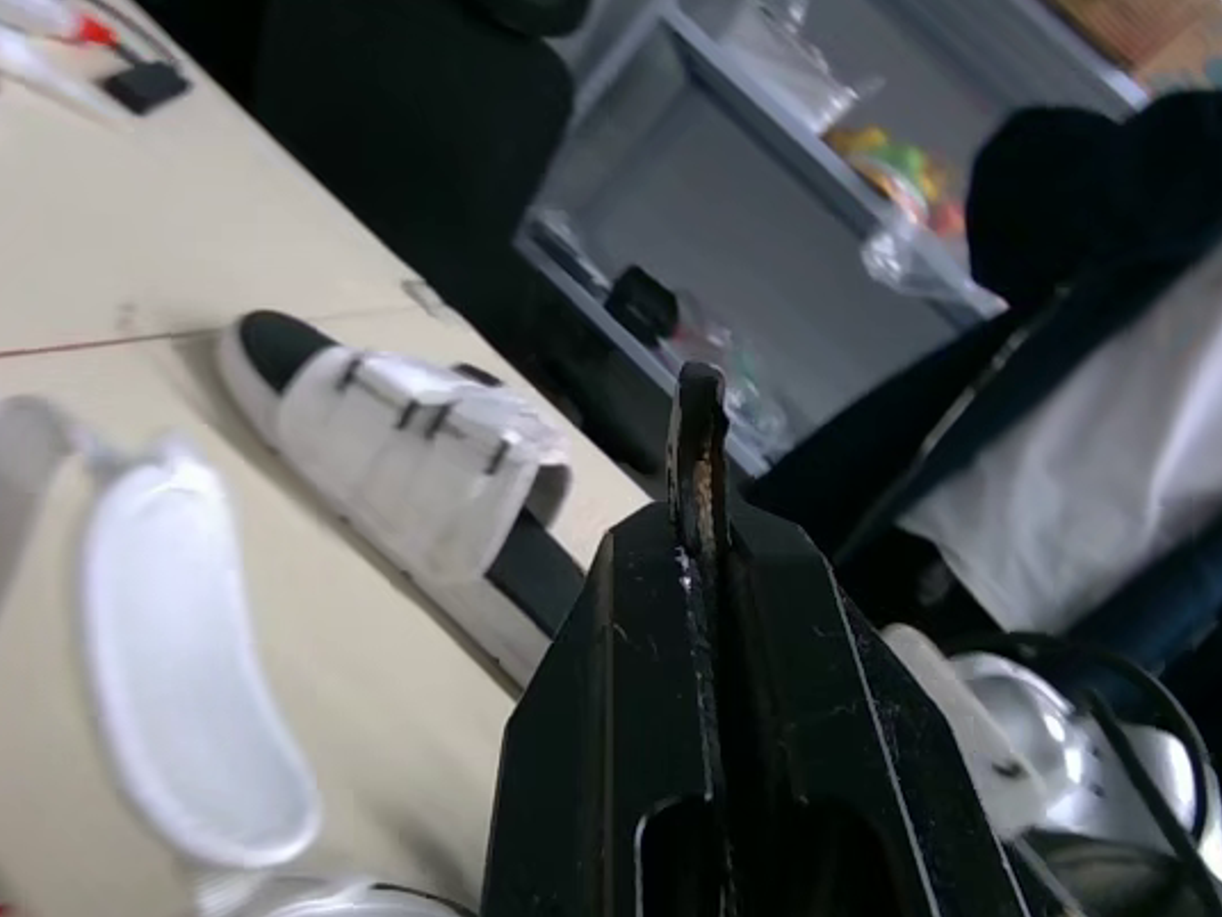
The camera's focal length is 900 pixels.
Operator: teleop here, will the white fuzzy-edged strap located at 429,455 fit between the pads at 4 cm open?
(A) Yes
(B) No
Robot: B
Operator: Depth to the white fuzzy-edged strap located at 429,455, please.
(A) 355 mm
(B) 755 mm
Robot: A
